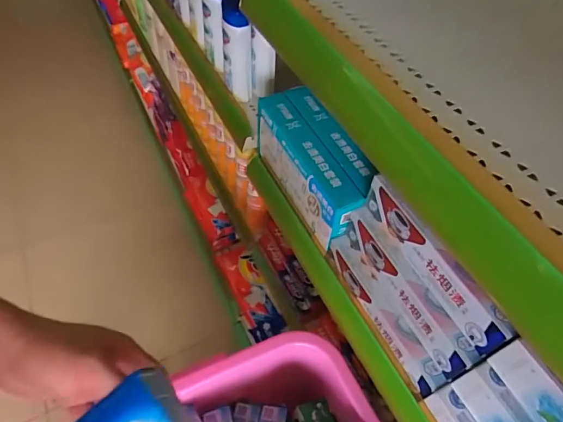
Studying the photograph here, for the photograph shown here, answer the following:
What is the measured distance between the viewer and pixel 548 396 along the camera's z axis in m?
0.325

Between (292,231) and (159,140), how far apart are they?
1.106 m

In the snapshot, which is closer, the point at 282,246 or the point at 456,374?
the point at 456,374

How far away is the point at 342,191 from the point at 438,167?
0.220 meters

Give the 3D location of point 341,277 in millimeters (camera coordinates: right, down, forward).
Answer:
(78, 86, 522)

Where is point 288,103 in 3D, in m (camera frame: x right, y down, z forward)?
(0.010, -0.152, 0.571)

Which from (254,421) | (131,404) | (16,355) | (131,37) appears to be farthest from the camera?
(131,37)

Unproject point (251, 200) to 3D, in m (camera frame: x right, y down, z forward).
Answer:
(-0.060, -0.021, 0.806)

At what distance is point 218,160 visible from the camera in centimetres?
96.6

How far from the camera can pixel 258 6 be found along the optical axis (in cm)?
41.8

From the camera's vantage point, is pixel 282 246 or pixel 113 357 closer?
pixel 113 357

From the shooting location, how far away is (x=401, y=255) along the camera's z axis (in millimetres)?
430

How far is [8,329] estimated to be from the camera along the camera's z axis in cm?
28.7

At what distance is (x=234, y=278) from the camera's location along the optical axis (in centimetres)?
124.2

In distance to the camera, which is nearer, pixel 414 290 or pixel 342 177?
pixel 414 290

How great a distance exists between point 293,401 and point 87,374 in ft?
1.219

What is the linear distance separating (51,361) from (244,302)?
34.54 inches

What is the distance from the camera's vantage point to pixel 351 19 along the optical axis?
395 millimetres

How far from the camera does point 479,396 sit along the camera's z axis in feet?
1.248

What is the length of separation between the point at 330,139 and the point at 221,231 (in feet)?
2.446

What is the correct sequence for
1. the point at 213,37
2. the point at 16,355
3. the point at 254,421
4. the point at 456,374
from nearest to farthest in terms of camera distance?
1. the point at 16,355
2. the point at 456,374
3. the point at 254,421
4. the point at 213,37

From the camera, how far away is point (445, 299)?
0.396 meters

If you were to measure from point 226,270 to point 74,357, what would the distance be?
0.973 metres
